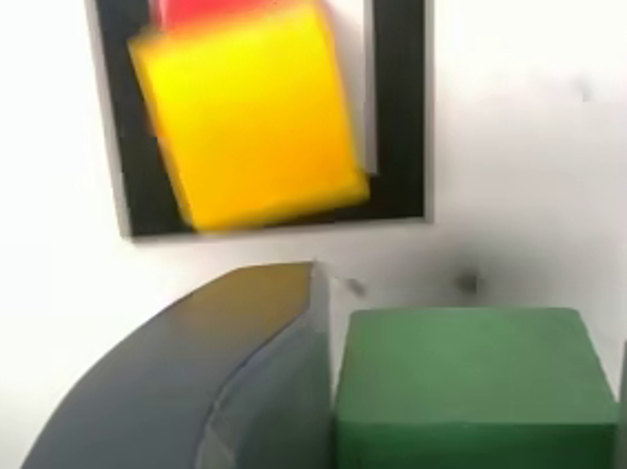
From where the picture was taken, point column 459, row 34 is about 26 cm away.
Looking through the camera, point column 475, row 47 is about 27 cm away.
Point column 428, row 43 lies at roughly 26 cm from the camera.
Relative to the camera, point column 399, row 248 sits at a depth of 28 cm.
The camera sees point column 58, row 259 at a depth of 28 cm.
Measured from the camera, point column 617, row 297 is 30 cm away.
